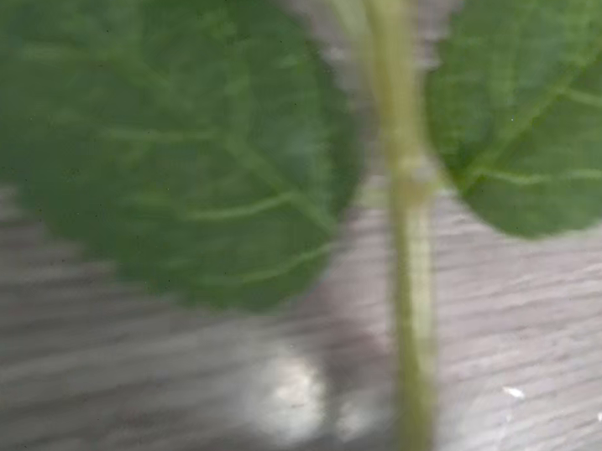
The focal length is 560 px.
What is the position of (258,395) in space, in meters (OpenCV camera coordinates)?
(-0.005, 0.023, 0.084)

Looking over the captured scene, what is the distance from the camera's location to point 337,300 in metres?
0.084

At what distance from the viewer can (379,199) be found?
3.19 inches

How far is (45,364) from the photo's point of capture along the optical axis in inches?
2.88

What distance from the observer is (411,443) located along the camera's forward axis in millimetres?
96

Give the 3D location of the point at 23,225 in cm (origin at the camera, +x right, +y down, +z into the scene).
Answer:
(-2.8, 0.0, 6.8)

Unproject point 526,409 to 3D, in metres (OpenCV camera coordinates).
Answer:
(0.045, 0.034, 0.106)

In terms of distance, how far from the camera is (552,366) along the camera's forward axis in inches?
4.13

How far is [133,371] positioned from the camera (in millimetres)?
77

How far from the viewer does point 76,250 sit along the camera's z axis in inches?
2.78

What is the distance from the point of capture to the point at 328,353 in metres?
0.086

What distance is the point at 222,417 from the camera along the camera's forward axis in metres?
0.083
